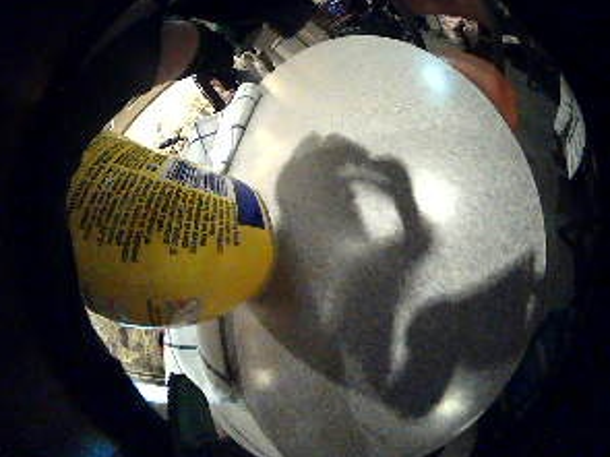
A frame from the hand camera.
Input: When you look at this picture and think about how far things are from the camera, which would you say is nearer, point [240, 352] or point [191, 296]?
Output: Point [191, 296].
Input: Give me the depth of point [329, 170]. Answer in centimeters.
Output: 5.9 centimetres.
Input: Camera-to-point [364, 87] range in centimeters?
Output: 5.4 centimetres.
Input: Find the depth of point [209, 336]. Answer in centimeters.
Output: 8.9 centimetres.
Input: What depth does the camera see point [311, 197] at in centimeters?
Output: 6.3 centimetres.
